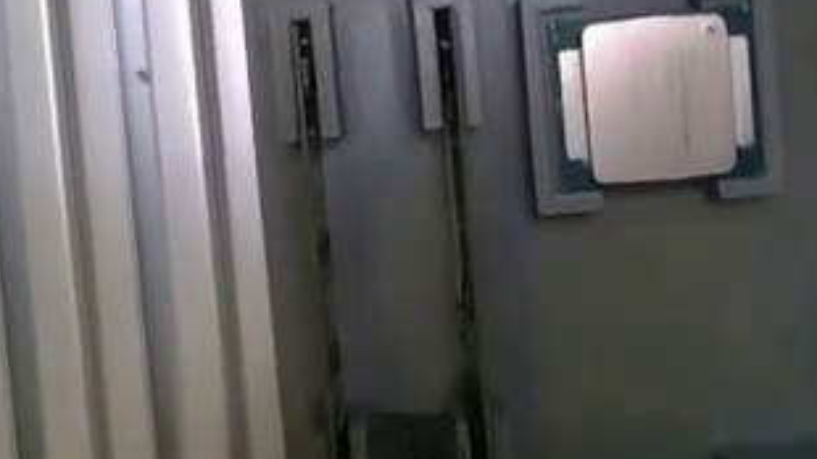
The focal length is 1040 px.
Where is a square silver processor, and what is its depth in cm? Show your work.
Position in the image: (665, 112)
Endpoints: (564, 105), (746, 92)
Span in the image = sqrt((746 - 564)**2 + (105 - 92)**2) = 182 px
True span ~ 4.7 cm
Distance = focal length * true span / span in the image = 1040 * 4.7 / 182 = 26.9 cm
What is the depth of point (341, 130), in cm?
28.2
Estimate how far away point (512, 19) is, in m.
0.28
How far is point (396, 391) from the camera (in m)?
0.28
